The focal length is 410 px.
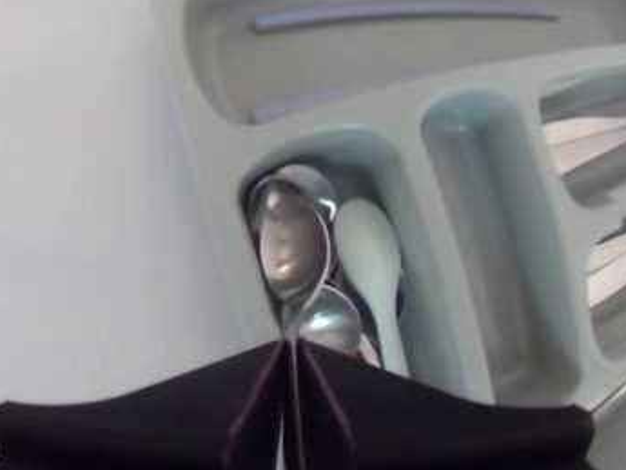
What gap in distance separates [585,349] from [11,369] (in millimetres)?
251

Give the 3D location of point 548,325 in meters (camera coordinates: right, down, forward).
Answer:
(0.096, 0.036, 0.146)

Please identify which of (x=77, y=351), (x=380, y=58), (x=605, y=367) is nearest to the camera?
(x=605, y=367)

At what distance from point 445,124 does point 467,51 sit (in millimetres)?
58

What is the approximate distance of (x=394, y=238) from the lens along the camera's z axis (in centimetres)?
15.1

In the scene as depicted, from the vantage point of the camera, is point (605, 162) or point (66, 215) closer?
point (66, 215)

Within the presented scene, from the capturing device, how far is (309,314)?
14.2 cm

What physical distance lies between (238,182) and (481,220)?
101mm

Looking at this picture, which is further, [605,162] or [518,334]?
[605,162]

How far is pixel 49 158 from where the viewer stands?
0.518ft

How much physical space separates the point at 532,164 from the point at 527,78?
0.109 feet

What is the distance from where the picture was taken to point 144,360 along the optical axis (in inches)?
6.21

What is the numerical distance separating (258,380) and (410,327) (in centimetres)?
9.5

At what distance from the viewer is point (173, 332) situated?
0.160 metres

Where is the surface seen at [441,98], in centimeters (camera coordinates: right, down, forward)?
(4.5, -4.7, 13.4)

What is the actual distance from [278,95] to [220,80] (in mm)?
26

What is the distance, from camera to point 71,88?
16.1cm

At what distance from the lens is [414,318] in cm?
15.0

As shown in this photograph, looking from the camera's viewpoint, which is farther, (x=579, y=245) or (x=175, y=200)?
(x=175, y=200)

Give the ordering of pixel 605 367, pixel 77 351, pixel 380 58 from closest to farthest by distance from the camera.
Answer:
pixel 605 367 < pixel 77 351 < pixel 380 58

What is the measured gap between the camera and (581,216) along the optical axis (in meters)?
0.134

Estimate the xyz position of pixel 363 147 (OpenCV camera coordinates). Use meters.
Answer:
(0.018, -0.031, 0.142)

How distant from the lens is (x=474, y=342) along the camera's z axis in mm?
132
